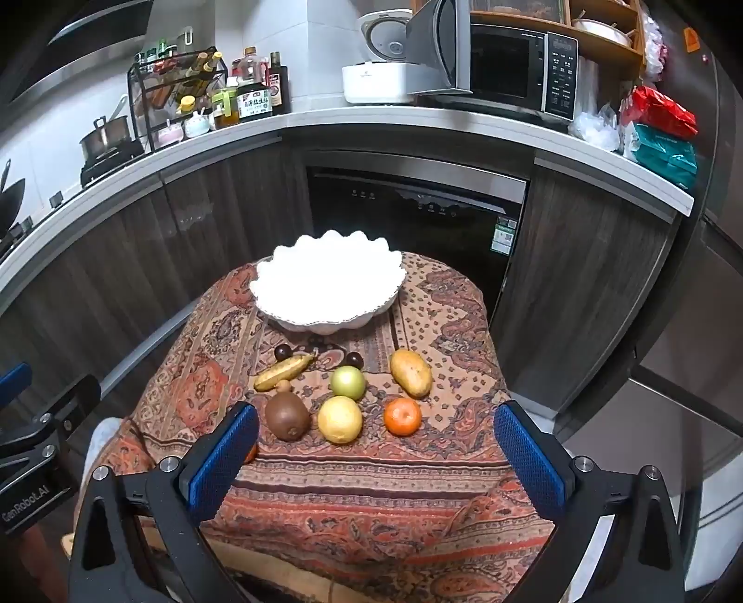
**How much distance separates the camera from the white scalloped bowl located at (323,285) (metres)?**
Estimated at 0.573m.

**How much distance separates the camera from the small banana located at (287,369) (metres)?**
Estimated at 0.407m.

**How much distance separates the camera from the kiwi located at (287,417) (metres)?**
Estimated at 0.323m.

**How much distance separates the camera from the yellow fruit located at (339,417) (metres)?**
Estimated at 0.319m.

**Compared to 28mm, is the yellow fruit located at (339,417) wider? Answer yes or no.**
Yes.

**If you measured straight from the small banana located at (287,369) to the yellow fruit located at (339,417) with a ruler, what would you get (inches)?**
It's about 5.1in.

